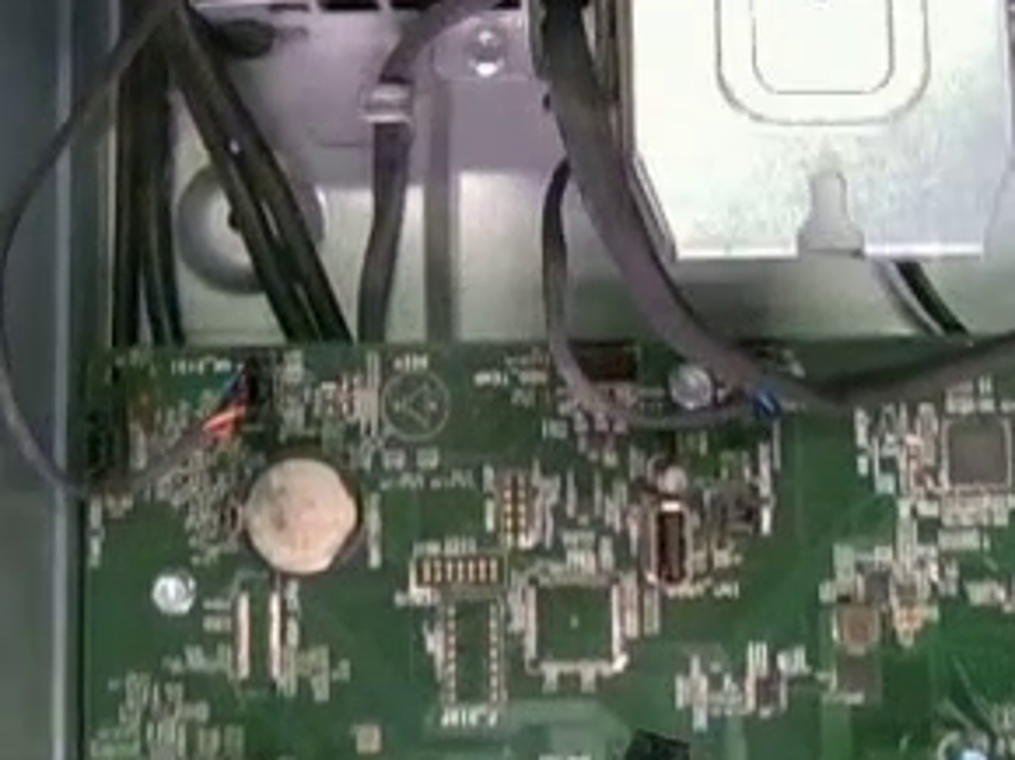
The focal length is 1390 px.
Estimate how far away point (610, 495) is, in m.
0.25
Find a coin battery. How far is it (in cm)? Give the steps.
Location: (306, 509)
Edges: (260, 474), (337, 551)
Size in the image = sqrt((337 - 260)^2 + (551 - 474)^2) = 109 px
Actual size ≈ 1.9 cm
Depth = focal length * actual size / size in the image = 1390 * 1.9 / 109 = 24.2 cm
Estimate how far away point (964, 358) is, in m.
0.25
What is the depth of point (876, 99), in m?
0.18
